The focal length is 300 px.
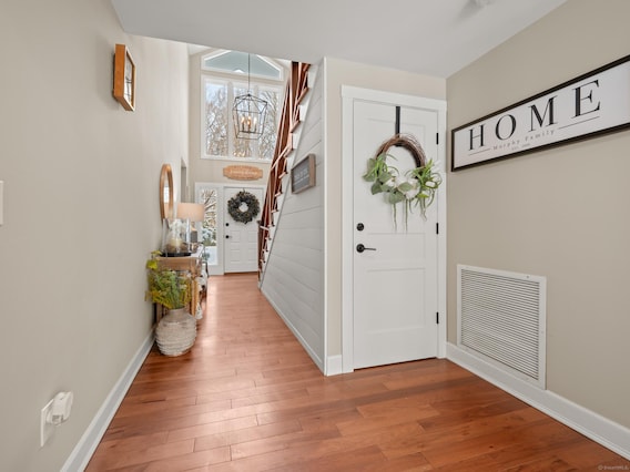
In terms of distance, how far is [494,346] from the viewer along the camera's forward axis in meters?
2.14

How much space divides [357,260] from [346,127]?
101cm

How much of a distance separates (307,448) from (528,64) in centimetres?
257

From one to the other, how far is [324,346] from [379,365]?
1.66ft

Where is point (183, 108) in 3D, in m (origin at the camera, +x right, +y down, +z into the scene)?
(-2.31, -2.24, 5.10)

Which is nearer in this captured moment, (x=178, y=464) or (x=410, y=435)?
(x=178, y=464)

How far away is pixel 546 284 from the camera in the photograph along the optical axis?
1.83 m

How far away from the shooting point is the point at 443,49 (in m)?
2.17

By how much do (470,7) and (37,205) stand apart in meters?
2.38

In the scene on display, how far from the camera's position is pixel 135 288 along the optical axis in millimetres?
2180

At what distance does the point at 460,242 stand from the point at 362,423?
1531 millimetres

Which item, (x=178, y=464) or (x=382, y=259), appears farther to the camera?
(x=382, y=259)

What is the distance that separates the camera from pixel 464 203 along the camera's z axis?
2378mm

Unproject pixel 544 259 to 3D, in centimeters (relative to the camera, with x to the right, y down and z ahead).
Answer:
(136, 14, 184)

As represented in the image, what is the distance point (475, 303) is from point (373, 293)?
753mm

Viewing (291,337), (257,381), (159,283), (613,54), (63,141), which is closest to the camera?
(63,141)

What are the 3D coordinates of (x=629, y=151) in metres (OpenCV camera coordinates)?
(1.49, -0.40, 1.48)

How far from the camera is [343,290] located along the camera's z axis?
2.26m

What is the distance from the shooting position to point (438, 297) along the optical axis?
2.54 metres

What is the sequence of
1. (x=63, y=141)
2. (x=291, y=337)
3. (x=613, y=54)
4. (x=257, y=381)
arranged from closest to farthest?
1. (x=63, y=141)
2. (x=613, y=54)
3. (x=257, y=381)
4. (x=291, y=337)

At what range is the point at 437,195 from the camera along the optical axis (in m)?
2.51

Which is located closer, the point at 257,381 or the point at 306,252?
the point at 257,381

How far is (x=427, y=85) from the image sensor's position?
2.51 m
